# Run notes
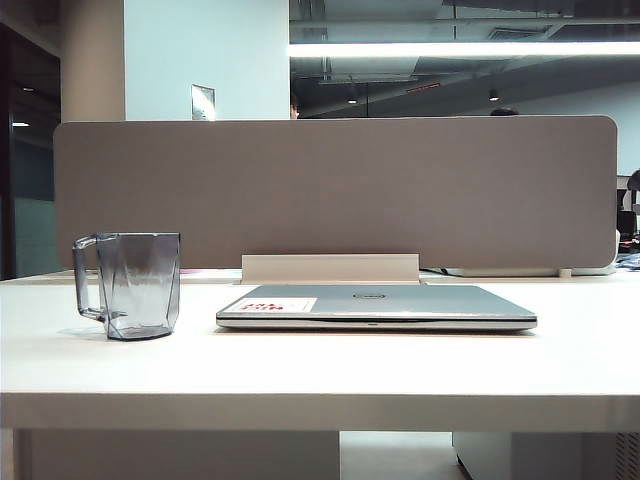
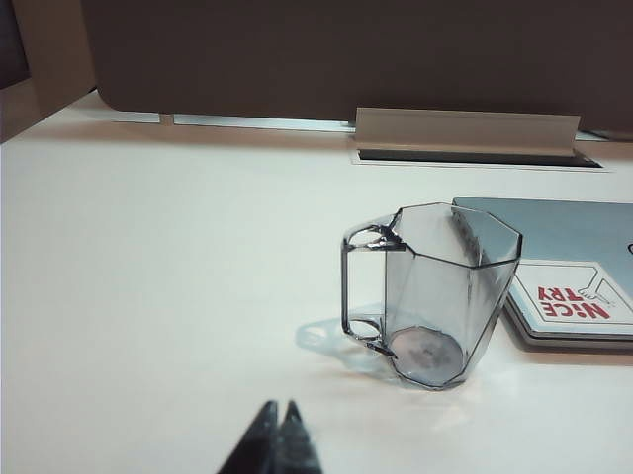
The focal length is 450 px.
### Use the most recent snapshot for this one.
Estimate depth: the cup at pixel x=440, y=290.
0.256 m

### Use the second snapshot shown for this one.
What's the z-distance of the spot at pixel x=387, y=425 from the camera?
0.272 m

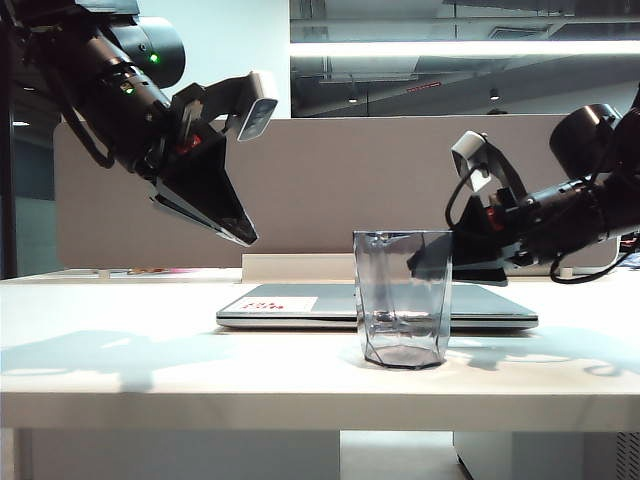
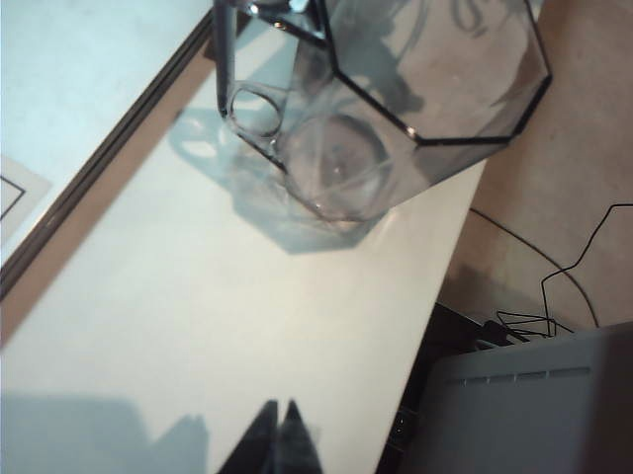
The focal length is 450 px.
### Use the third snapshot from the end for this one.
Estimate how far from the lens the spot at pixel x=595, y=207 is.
0.510 m

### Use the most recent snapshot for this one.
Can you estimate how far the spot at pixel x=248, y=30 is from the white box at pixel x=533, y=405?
0.518 m

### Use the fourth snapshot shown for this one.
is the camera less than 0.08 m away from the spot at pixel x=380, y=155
No

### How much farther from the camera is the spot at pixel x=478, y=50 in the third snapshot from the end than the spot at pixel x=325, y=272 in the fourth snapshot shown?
0.476 m

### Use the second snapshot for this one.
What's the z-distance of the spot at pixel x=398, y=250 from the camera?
0.258 m

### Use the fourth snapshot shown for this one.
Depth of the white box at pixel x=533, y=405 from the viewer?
0.537 m

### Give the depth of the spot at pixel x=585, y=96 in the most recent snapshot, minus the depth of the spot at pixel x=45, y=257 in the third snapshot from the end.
0.884 m

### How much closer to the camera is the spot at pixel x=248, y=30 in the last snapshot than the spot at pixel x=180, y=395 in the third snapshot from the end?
0.045 m

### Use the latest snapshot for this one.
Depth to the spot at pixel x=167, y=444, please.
0.181 m

